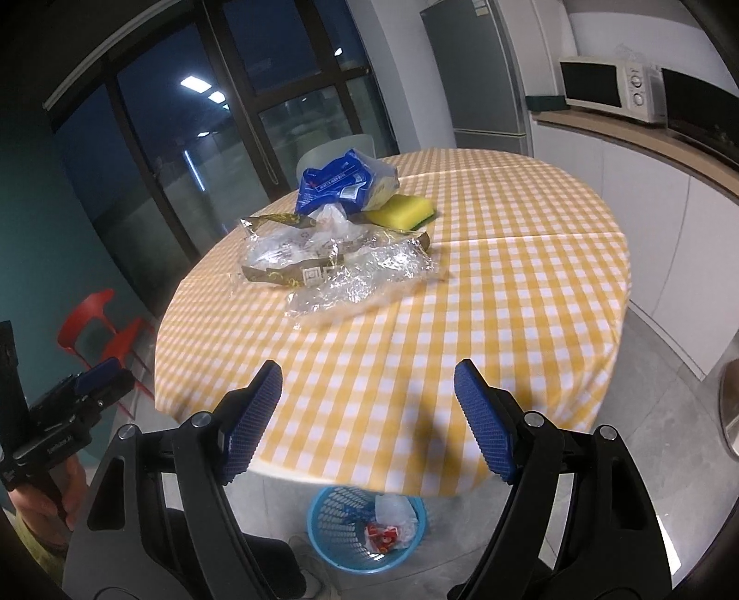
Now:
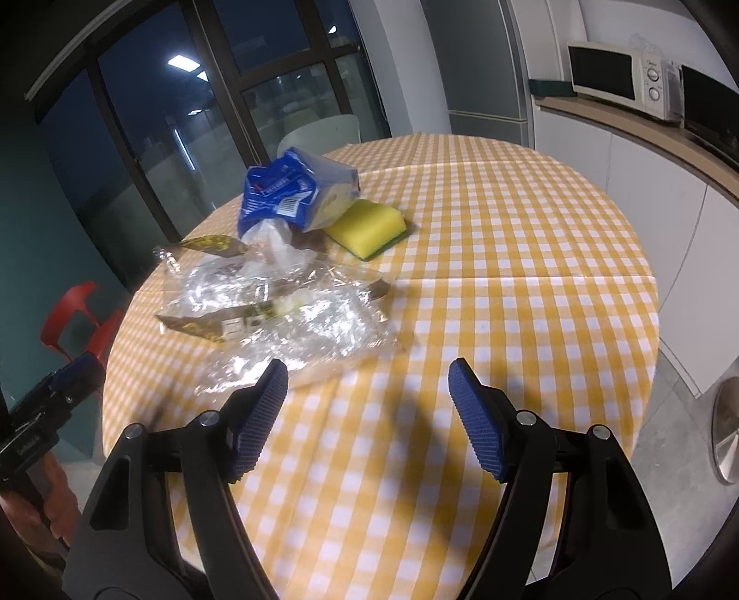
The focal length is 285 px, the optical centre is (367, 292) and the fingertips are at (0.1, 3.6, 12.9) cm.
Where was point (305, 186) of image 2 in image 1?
[360, 179]
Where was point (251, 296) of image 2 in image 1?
[325, 252]
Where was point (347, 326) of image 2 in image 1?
[405, 259]
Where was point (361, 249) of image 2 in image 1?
[402, 225]
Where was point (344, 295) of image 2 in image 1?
[401, 244]
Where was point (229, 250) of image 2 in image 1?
[301, 223]
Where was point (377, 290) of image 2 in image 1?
[422, 242]
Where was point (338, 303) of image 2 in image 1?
[396, 248]
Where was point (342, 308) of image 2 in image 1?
[400, 251]
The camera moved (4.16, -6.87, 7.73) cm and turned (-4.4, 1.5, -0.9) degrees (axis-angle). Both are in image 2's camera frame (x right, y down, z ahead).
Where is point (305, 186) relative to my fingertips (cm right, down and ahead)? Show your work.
Match in image 1: (360, 179)
Lens distortion: too large to triangulate
Depth by eye ≈ 24.2 cm
Right of the camera ≈ -5.6 cm
Down from the camera ≈ -9.6 cm
Offset = (right, down, depth) − fingertips = (-5.6, -9.6, 24.2) − (0.1, 3.6, 12.9) = (-5.7, -13.2, 11.3) cm
Between the fingers? no
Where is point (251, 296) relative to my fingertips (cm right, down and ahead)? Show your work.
Match in image 1: (325, 252)
Lens distortion: small
Corrected for the turn = (325, 252) rotated by (4.4, -1.5, 0.9) degrees = (318, 228)
Shift in y = 228 − 296 = -68 px
Pixels from centre = 228 − 292 = -64 px
Depth = (focal length × move down − pixels from centre × move ahead) / shift = (285 × (-6.87) − (-64) × 7.73) / (-68) = (-1957.95 − (-494.72)) / (-68) = -1463.23 / (-68) = 21.5 cm
Right of the camera ≈ -9.3 cm
Down from the camera ≈ 0.3 cm
Offset = (right, down, depth) − fingertips = (-9.3, 0.3, 21.5) − (0.1, 3.6, 12.9) = (-9.4, -3.3, 8.6) cm
Between the fingers? no
